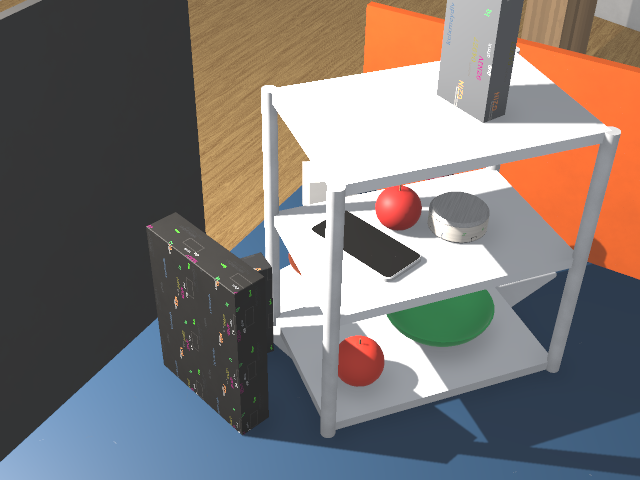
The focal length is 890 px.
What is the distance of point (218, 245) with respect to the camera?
1.155m

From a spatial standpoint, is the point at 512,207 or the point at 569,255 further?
the point at 512,207

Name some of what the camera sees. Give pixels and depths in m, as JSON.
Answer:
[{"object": "phone", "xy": [372, 248], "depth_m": 1.217}, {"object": "box", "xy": [211, 320], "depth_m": 1.159}]

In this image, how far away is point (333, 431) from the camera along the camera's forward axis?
48.76 inches

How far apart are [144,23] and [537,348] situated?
0.916 m

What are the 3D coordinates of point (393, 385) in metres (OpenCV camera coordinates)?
(0.108, 0.214, 1.301)

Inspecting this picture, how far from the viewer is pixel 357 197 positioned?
4.353 feet

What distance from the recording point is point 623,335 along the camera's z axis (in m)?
1.417

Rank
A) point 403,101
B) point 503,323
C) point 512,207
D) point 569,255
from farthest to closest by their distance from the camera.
1. point 503,323
2. point 512,207
3. point 569,255
4. point 403,101

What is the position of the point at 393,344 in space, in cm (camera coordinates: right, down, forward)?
(11.3, 16.1, 136.9)

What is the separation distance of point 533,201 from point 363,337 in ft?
2.181

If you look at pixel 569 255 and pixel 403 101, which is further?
pixel 569 255

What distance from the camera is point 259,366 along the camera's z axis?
3.912ft

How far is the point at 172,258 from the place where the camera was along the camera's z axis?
116.7 centimetres

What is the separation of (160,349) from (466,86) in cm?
62.2

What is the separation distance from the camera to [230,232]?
3.000 meters

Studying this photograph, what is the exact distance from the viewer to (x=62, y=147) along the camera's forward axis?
1.562 metres

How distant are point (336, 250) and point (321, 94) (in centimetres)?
23.8
